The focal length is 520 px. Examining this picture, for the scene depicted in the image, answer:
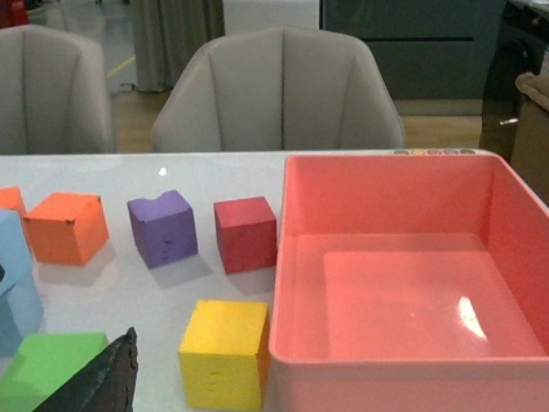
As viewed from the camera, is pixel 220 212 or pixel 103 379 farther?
pixel 220 212

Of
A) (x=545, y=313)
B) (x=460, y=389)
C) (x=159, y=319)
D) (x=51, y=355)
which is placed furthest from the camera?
(x=159, y=319)

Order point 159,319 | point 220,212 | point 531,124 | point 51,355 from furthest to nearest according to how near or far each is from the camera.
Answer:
point 531,124, point 220,212, point 159,319, point 51,355

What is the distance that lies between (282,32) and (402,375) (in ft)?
2.92

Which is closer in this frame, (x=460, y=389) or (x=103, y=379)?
(x=103, y=379)

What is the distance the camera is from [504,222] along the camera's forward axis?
1.808ft

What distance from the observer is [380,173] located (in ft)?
1.96

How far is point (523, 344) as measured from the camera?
0.46 m

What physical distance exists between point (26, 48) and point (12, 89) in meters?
0.09

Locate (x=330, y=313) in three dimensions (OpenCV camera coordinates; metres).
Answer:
(0.055, 0.106, 0.505)

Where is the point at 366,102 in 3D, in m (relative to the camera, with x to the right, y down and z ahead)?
(0.177, -0.199, 0.997)

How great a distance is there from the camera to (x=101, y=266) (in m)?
0.59

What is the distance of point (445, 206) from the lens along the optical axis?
609mm

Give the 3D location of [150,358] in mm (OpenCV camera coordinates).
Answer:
(-111, 137, 460)

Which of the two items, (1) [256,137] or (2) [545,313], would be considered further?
(1) [256,137]

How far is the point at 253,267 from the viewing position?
0.57 m

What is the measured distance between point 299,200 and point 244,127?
0.50 meters

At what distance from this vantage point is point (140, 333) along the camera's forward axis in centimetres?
49.1

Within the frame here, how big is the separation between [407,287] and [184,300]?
235 millimetres

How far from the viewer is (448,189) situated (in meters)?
0.60

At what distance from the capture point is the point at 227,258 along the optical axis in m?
0.56

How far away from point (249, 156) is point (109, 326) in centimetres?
43.1

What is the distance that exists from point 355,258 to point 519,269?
172mm
